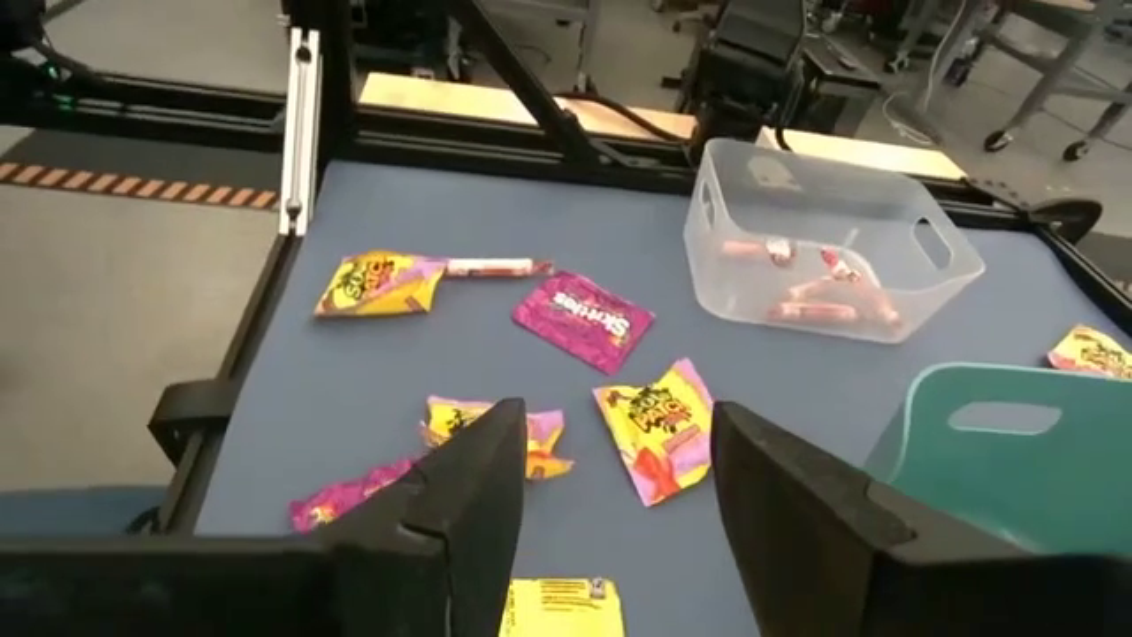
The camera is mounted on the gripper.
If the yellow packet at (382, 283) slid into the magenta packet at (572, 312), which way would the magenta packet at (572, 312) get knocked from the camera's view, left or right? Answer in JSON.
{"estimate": "right"}
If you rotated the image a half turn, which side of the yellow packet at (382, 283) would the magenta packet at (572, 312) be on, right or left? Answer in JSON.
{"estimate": "left"}
